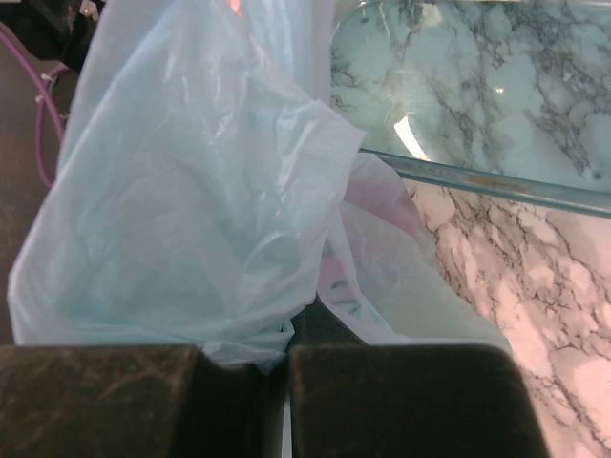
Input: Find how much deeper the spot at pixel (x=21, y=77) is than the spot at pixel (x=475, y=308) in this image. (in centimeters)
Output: 24.1 centimeters.
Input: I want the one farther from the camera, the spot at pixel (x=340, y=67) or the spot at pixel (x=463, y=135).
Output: The spot at pixel (x=340, y=67).
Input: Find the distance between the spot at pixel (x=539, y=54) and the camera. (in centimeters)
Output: 33.5 centimeters.
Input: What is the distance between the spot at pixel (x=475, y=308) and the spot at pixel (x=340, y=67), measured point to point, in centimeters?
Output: 27.3 centimeters.
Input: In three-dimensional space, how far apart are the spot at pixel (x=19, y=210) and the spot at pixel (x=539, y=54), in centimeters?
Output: 62.3 centimeters.
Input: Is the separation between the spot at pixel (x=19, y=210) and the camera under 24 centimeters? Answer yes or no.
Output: No.
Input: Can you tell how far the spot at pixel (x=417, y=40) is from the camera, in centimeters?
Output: 37.4 centimeters.
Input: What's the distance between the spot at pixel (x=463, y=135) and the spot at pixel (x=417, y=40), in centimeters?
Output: 11.4 centimeters.
